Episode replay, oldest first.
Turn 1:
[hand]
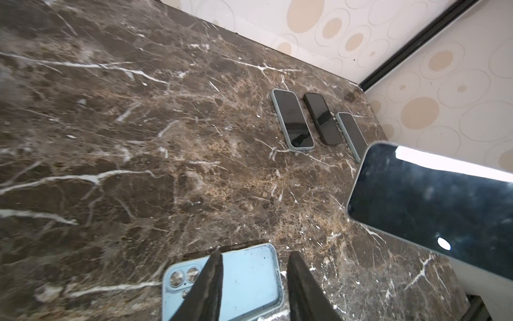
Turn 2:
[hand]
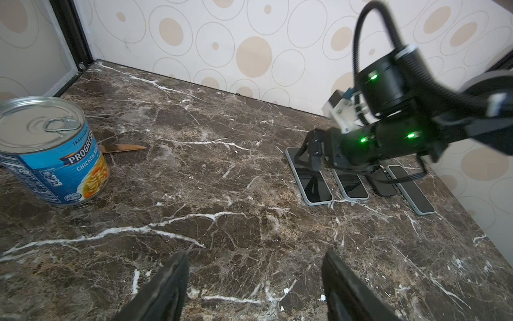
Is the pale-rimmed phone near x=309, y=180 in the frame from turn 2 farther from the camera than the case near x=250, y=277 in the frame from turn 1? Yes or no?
Yes
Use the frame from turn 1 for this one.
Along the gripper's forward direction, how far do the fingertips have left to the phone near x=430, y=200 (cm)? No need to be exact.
5 cm
